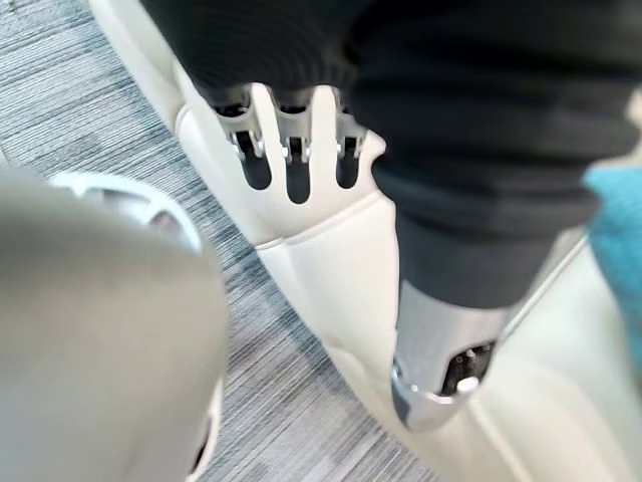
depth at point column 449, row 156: 0.06 meters
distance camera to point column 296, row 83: 0.08 meters
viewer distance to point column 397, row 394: 0.09 meters
